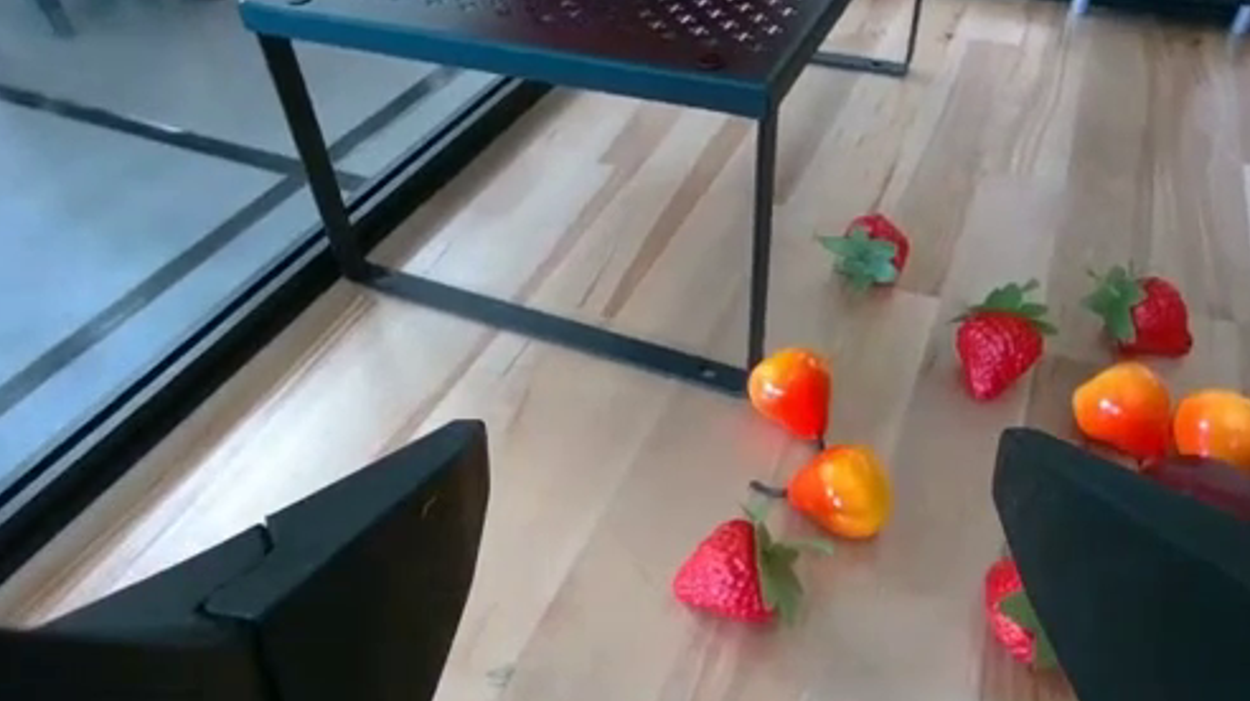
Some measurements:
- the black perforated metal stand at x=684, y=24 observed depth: 28.5 centimetres
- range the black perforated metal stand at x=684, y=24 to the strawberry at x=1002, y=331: 17.0 centimetres
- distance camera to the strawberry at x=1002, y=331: 32.6 centimetres
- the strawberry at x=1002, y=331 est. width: 4.1 centimetres
